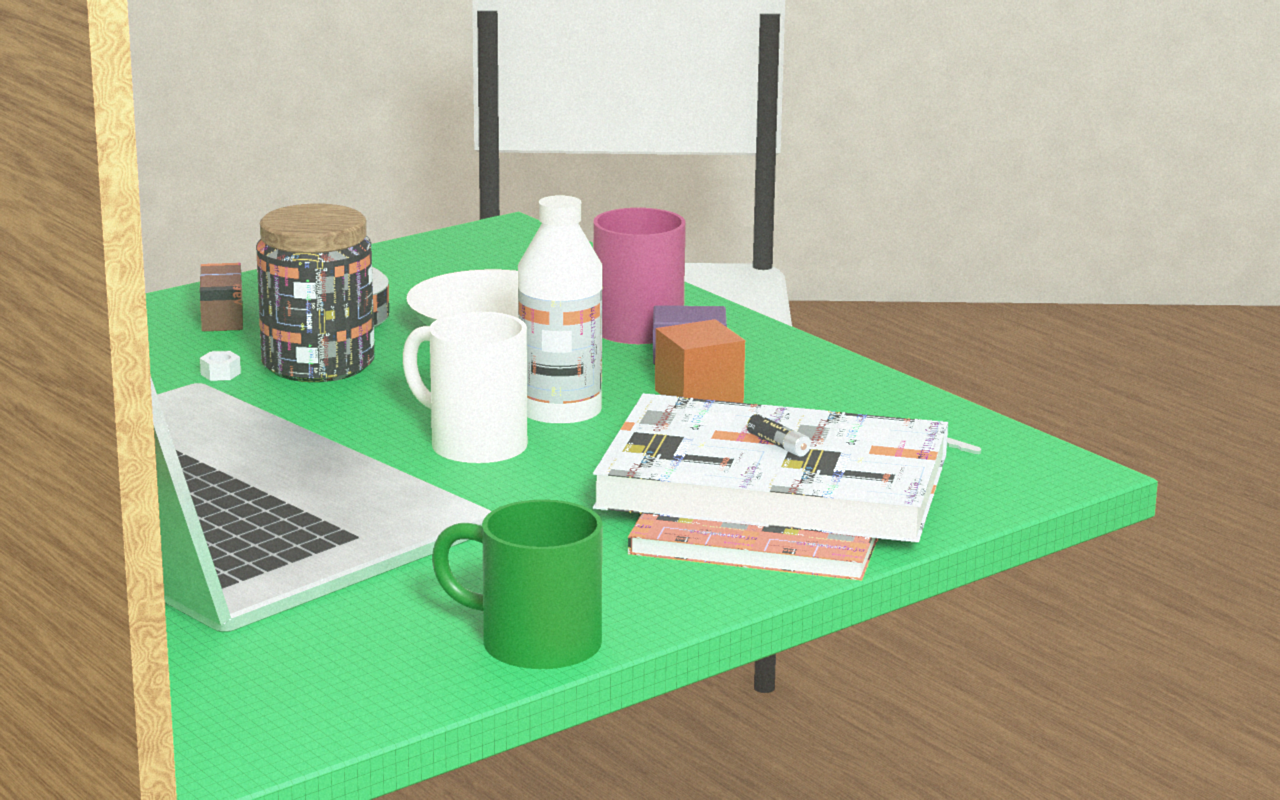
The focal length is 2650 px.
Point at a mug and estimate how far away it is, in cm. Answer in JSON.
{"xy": [533, 581], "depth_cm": 153.5}
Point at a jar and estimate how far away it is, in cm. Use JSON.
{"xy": [315, 292], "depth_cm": 194.9}
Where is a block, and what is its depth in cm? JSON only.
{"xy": [700, 362], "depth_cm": 192.4}
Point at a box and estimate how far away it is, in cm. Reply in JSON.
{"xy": [221, 297], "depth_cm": 207.2}
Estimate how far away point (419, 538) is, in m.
1.696
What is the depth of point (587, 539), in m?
1.540
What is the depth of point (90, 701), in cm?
138.4
